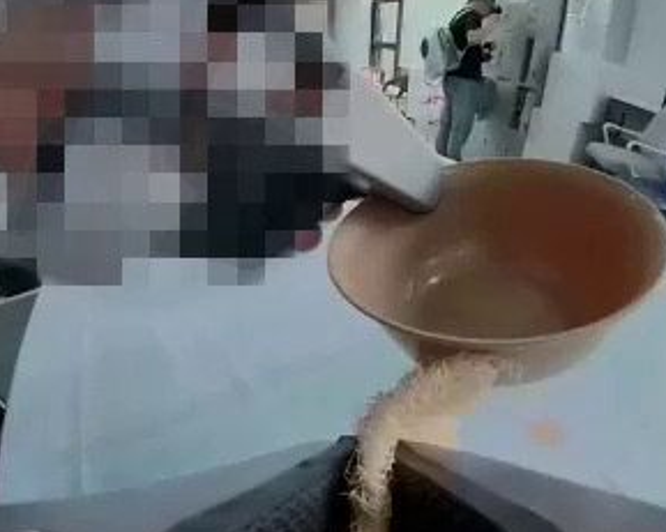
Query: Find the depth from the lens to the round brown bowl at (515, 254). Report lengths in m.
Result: 0.142 m
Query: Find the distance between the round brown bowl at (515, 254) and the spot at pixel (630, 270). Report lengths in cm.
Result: 4.9 cm
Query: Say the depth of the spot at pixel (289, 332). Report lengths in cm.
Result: 28.8 cm
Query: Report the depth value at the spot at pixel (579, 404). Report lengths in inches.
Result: 8.2 in
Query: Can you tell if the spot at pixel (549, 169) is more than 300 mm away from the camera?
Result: no
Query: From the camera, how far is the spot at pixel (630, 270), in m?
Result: 0.105 m
